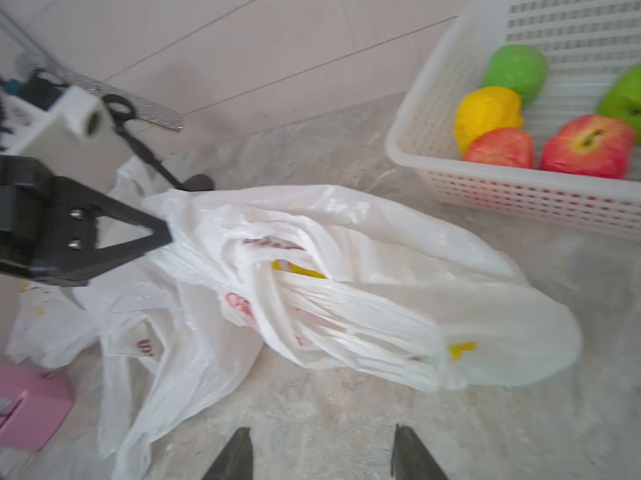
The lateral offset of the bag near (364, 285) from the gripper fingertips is 2.5 cm to the right.
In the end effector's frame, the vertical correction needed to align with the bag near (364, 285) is 2.3 cm down.
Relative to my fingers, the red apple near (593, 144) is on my right.
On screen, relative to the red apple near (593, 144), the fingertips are lower.
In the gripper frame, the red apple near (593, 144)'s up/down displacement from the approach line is 5.0 cm up.
